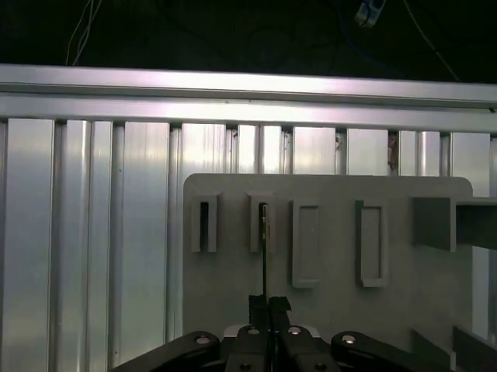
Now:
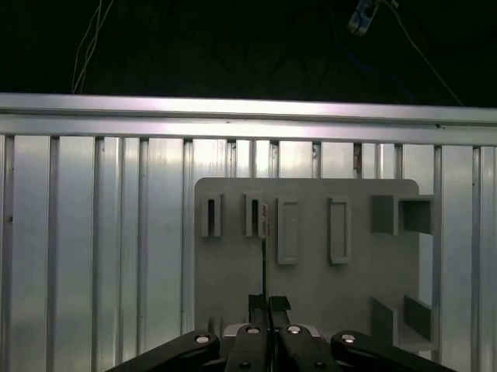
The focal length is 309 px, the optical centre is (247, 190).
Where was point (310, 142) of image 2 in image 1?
[332, 129]
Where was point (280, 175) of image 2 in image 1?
[294, 171]
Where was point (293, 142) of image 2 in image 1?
[312, 129]
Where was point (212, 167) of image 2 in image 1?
[206, 160]
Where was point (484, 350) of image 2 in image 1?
out of view
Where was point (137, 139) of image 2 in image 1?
[109, 124]
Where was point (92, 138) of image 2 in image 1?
[51, 121]
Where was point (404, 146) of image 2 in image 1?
[453, 134]
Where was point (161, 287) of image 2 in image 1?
[139, 315]
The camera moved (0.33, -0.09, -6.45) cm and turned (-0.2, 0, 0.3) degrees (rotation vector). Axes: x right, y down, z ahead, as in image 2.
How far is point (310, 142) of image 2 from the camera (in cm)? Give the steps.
Match in image 1: (332, 129)
Lens distortion: small
Corrected for the turn = (332, 129) rotated by (0.2, 0, -0.3) degrees = (332, 127)
Shift in x = 332 - 310 = 22 px
Pixels from centre = 332 - 247 = 85 px
Depth = (focal length · move right - pixels from centre · move ahead) / shift = (309 · 0.33 - 85 · (-6.45)) / 22 = (101.97 - (-548.25)) / 22 = 650.22 / 22 = 29.6 cm
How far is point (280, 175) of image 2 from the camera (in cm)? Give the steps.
Match in image 1: (294, 171)
Lens distortion: small
Corrected for the turn = (294, 171) rotated by (0.2, 0, -0.3) degrees = (294, 170)
Shift in x = 294 - 280 = 14 px
Pixels from centre = 294 - 247 = 47 px
Depth = (focal length · move right - pixels from centre · move ahead) / shift = (309 · 0.33 - 47 · (-6.45)) / 14 = (101.97 - (-303.15)) / 14 = 405.12 / 14 = 28.9 cm
